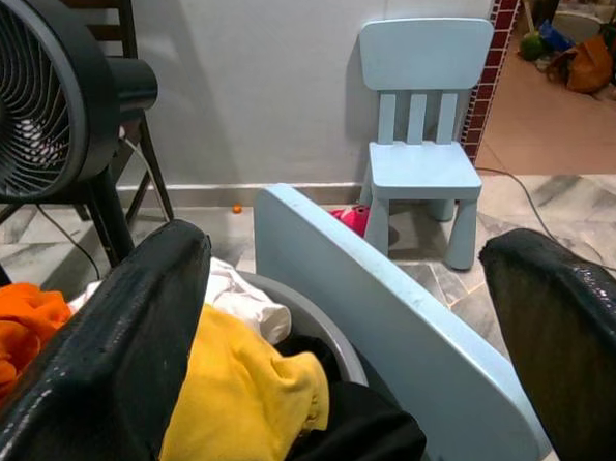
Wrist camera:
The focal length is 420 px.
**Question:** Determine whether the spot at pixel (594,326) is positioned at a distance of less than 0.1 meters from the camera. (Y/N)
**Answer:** Y.

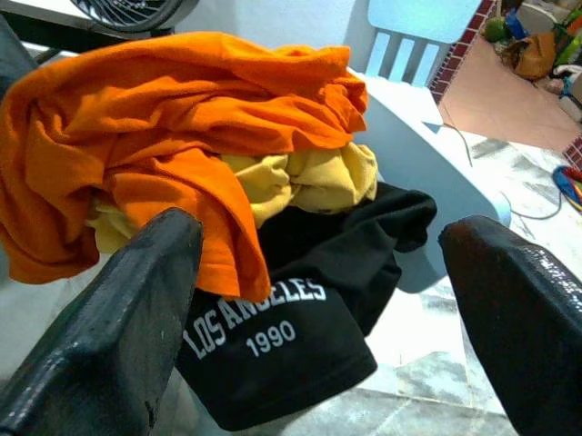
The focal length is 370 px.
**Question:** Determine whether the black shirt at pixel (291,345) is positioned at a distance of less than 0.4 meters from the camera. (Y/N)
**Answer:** Y.

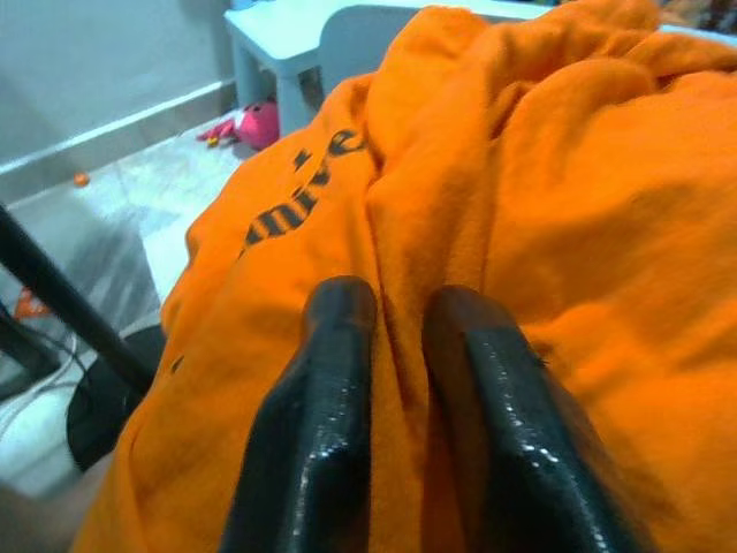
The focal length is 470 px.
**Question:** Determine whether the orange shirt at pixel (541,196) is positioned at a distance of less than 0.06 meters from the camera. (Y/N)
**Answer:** N.

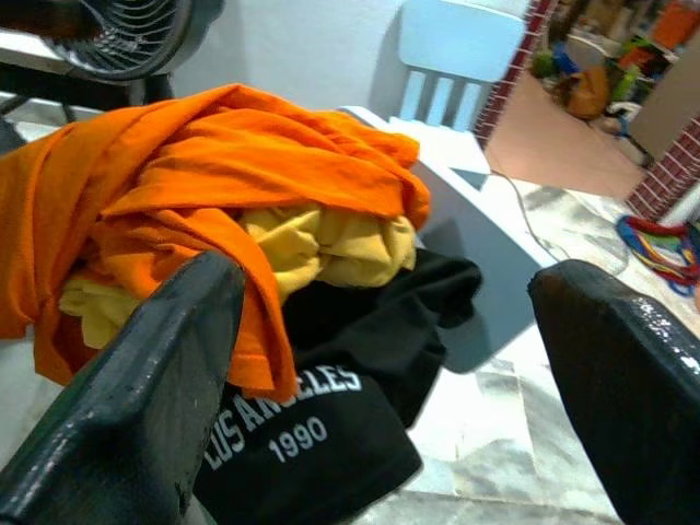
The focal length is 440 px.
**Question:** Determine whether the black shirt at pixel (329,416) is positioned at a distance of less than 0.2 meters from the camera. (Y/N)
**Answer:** N.

